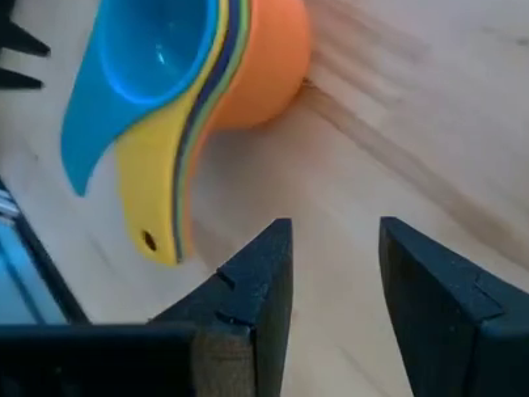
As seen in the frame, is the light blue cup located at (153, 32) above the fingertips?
Yes.
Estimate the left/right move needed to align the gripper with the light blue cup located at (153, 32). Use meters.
Looks like 0.077 meters to the left.
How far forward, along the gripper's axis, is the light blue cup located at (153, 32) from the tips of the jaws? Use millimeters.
That'd be 102 millimeters.
